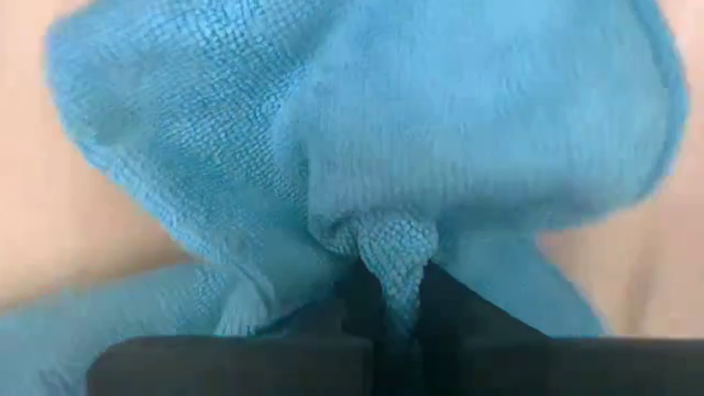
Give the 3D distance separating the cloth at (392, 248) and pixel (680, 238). 0.114 m
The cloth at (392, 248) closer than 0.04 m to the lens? nope
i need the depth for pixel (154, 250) 0.103 m
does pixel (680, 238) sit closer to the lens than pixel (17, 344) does nope
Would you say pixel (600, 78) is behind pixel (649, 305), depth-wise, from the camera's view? nope
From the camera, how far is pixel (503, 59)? 0.097 m
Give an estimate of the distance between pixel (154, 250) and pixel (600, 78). 0.137 m
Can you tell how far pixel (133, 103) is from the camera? 0.089 m
